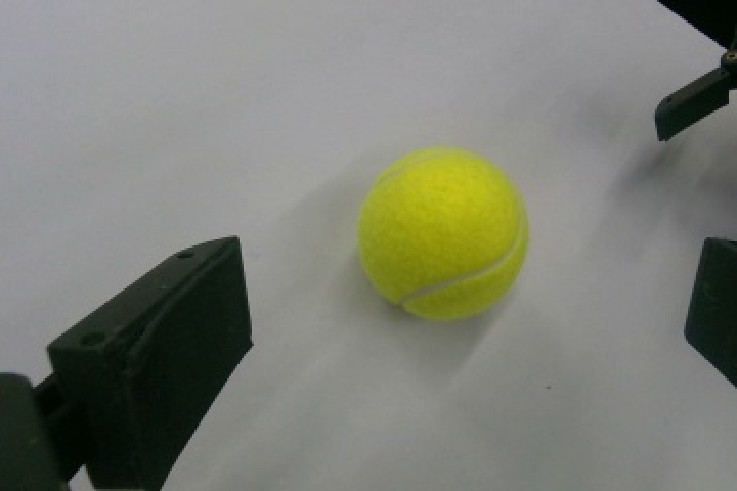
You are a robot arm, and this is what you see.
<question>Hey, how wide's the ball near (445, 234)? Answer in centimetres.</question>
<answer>6.2</answer>
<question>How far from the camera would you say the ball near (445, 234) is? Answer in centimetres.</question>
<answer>14.5</answer>
